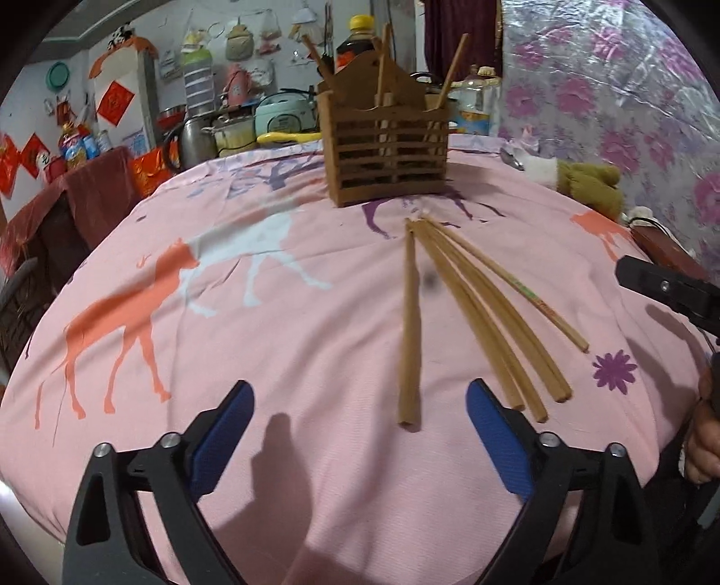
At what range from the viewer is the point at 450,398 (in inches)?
4.96

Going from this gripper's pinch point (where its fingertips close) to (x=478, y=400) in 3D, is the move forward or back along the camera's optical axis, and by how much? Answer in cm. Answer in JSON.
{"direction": "back", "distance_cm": 3.2}

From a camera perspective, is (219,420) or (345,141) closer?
(219,420)

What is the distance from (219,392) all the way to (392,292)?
0.126 meters

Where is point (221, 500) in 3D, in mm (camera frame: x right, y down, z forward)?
(-61, 84, 87)

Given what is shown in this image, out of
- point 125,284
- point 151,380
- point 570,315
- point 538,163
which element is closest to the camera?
point 151,380

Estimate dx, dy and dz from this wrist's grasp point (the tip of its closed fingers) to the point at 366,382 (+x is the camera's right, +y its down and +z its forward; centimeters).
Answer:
(0.3, 0.3, 0.5)

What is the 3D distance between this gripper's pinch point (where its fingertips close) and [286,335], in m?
0.057

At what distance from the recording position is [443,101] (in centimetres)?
24.8

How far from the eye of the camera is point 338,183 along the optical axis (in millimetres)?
284

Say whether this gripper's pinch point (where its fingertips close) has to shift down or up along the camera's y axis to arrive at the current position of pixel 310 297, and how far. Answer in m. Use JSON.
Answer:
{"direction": "up", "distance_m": 0.041}

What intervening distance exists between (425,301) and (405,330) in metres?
0.030

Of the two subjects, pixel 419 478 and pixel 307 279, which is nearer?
pixel 419 478

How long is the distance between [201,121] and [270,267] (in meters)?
0.974

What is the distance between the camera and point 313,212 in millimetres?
290

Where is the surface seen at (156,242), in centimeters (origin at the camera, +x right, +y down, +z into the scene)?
(-26.0, -8.1, 27.4)

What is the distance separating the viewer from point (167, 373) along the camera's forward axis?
138 millimetres

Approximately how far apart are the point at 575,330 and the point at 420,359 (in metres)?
0.116

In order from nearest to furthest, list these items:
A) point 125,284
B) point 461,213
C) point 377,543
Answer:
point 377,543
point 125,284
point 461,213

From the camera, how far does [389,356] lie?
0.148m

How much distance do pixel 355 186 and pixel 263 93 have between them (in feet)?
7.519

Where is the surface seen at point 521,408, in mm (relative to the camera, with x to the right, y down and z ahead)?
(81, 52, 117)

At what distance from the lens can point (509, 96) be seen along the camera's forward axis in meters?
0.569

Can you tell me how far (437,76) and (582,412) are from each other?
127.8 cm

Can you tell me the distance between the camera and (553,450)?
0.057 meters

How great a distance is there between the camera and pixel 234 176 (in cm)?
46.0

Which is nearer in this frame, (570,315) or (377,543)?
(377,543)
